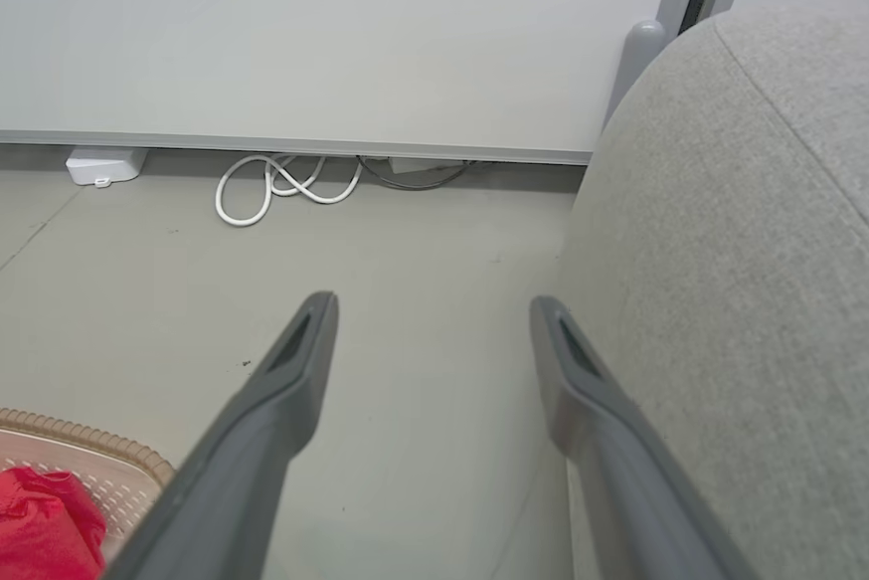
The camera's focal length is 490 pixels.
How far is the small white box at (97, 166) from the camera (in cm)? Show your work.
Physical size ≈ 10.0 cm
Edge pixels: (66, 166), (140, 168)
Apparent size = √((140 − 66)² + (168 − 166)²) = 74 px
Depth = focal length × physical size / apparent size = 490 × 10.0 / 74 = 66.2 cm
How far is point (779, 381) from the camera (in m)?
0.13
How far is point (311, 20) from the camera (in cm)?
53.3
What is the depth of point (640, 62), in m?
0.54
